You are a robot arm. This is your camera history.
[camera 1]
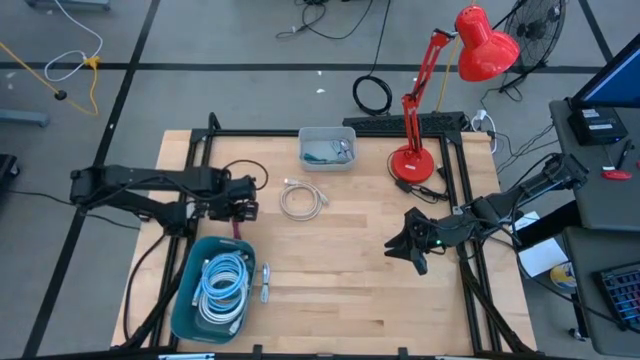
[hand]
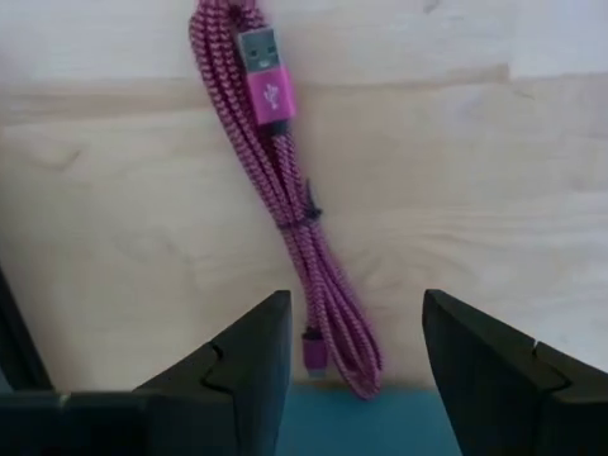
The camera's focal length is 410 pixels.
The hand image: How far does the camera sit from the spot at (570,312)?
194 millimetres
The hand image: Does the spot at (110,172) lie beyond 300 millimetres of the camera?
Nope
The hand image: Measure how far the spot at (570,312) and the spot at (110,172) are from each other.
220 millimetres
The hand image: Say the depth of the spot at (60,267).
190 millimetres
